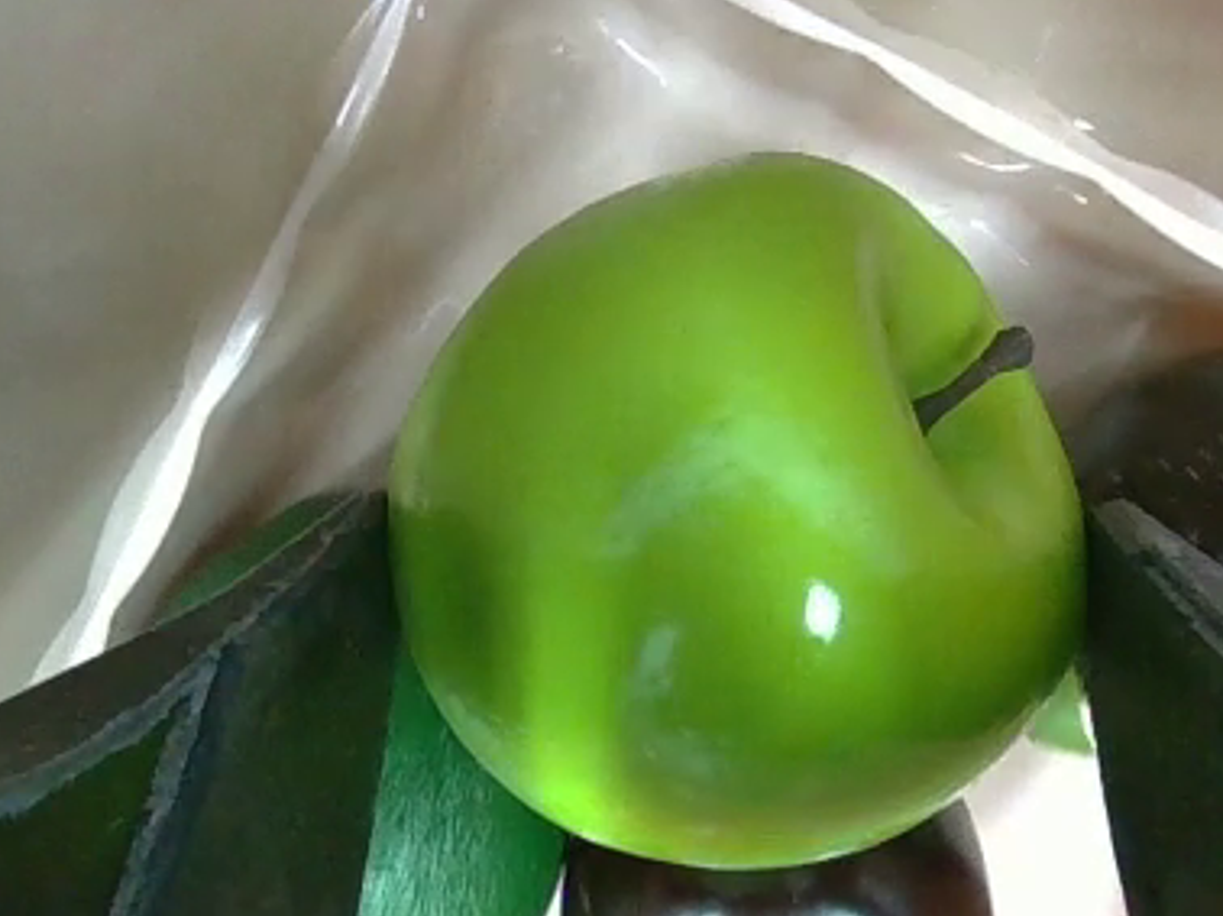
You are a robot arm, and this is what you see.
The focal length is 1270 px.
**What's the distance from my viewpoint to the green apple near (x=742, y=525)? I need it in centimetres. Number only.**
10.8

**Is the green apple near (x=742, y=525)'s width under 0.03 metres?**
No.

